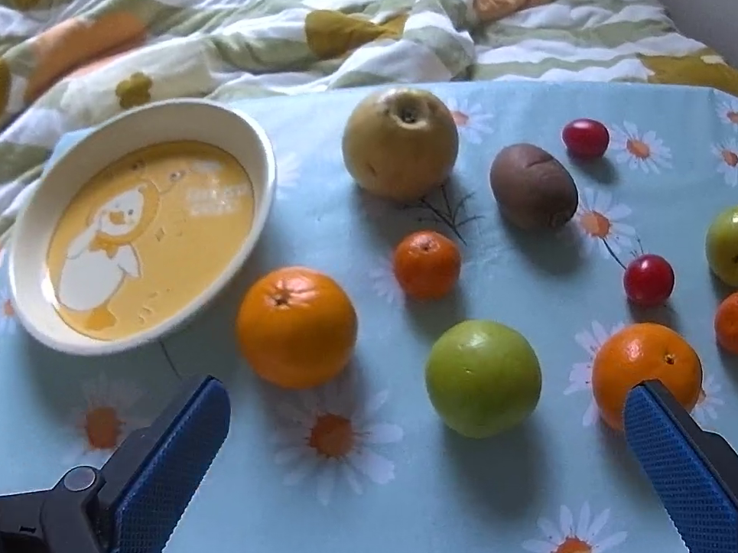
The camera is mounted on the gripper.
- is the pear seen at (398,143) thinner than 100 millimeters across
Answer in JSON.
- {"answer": true}
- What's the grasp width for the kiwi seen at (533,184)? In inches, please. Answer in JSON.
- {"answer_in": 1.9}
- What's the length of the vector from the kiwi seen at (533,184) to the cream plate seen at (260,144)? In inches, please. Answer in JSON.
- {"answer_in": 6.6}
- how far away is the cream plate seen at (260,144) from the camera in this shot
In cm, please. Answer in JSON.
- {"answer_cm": 27.7}
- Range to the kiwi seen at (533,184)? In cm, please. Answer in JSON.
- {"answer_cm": 26.9}
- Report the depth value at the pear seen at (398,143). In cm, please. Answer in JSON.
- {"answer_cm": 26.1}
